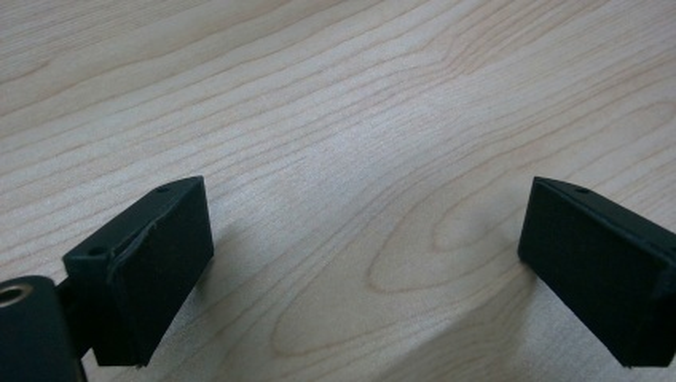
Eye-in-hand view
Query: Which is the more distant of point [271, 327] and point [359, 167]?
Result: point [359, 167]
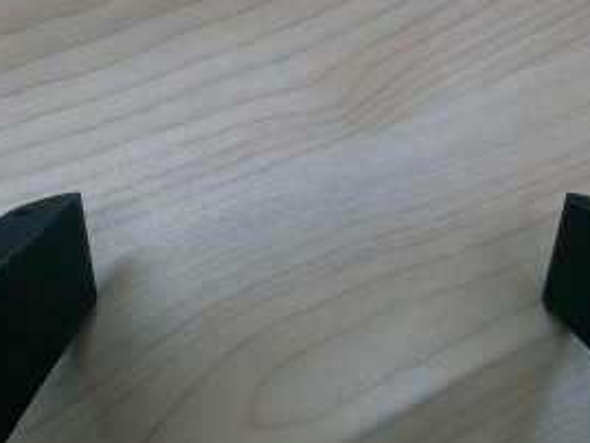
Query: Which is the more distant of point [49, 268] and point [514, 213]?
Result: point [514, 213]
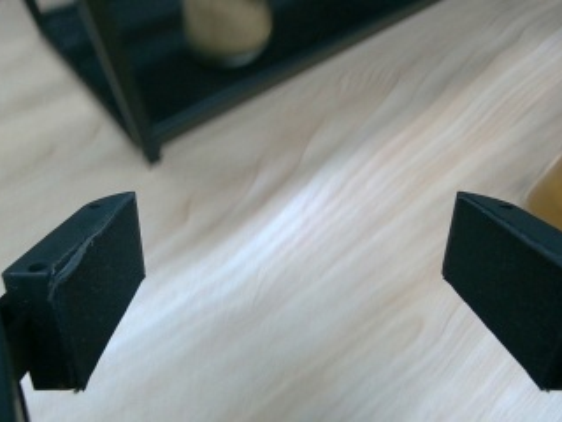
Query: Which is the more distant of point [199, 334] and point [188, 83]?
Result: point [188, 83]
